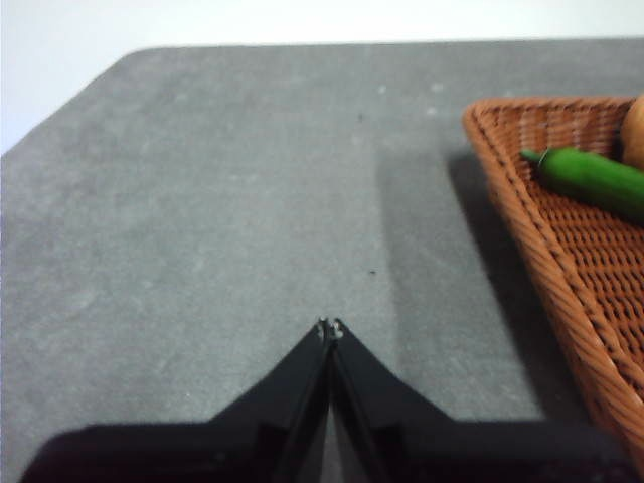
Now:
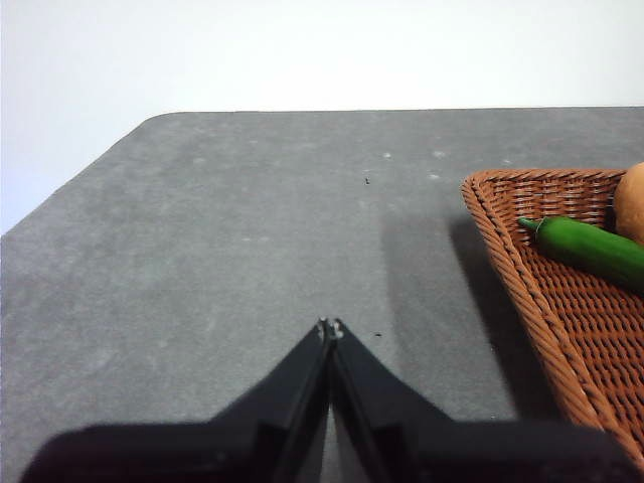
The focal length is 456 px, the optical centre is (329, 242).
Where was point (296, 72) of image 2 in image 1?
[284, 0]
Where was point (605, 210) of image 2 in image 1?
[612, 140]
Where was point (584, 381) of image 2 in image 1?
[590, 312]
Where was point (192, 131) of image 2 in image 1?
[174, 66]
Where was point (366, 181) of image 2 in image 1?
[360, 116]
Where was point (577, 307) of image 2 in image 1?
[580, 241]
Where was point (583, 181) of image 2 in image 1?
[590, 110]
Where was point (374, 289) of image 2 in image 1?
[369, 226]
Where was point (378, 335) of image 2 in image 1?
[373, 272]
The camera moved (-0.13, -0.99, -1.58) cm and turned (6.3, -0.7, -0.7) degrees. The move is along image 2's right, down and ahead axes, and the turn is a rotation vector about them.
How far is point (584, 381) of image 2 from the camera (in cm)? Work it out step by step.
Same point in image 1: (590, 312)
Lens distortion: small
Without the rotation = (590, 312) rotated by (-6.3, 0.7, 0.7) degrees = (603, 368)
Disparity in x = 603 − 584 = 19 px
Pixels from centre = 603 − 329 = 274 px
Depth = (focal length × move right − pixels from centre × move ahead) ÷ disparity = (456 × (-0.13) − 274 × (-1.58)) ÷ 19 = (-59.28 − (-432.92)) ÷ 19 = 373.64 ÷ 19 = 19.7 cm
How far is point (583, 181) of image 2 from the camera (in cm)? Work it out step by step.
Same point in image 1: (590, 110)
Lens distortion: small
Without the rotation = (590, 110) rotated by (-6.3, 0.7, 0.7) degrees = (592, 165)
Disparity in y = 165 − 181 = -16 px
Pixels from centre = 165 − 242 = -77 px
Depth = (focal length × move down − pixels from centre × move ahead) ÷ disparity = (456 × (-0.99) − (-77) × (-1.58)) ÷ (-16) = (-451.44 − 121.66) ÷ (-16) = -573.1 ÷ (-16) = 35.8 cm
